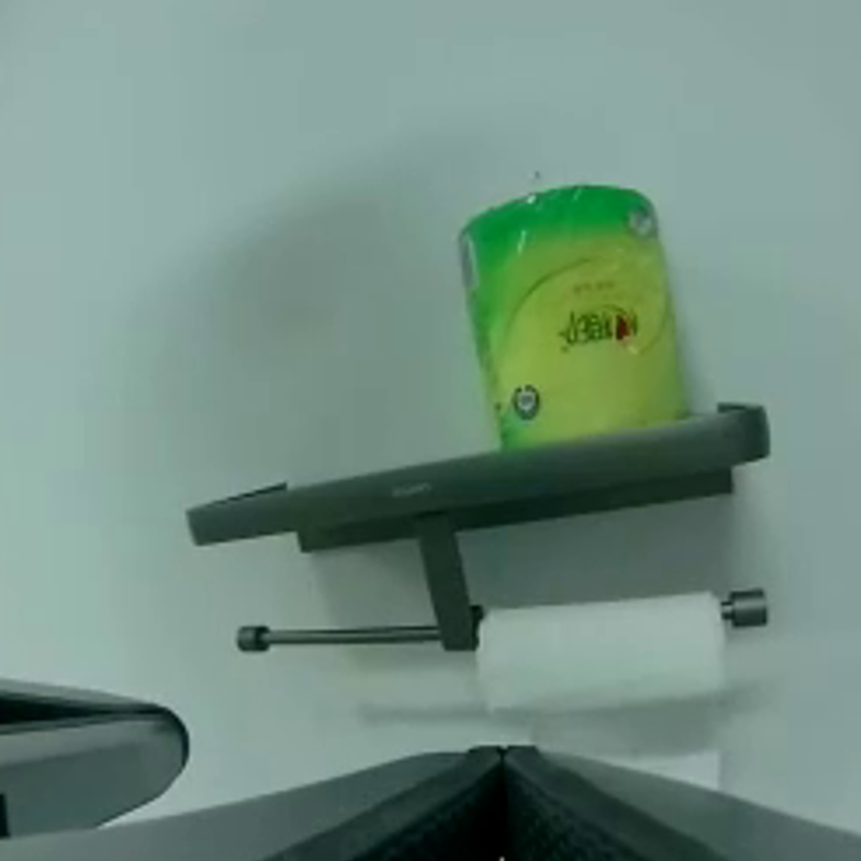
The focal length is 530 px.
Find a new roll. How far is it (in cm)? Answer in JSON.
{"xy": [582, 320], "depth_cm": 20.1}
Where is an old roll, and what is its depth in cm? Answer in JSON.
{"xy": [603, 649], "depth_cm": 21.5}
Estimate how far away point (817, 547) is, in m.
0.266
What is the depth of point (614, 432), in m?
0.199
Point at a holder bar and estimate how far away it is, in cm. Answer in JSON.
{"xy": [351, 635], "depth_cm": 26.7}
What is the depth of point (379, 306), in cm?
31.7
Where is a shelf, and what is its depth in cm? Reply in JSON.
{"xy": [491, 484], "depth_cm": 21.1}
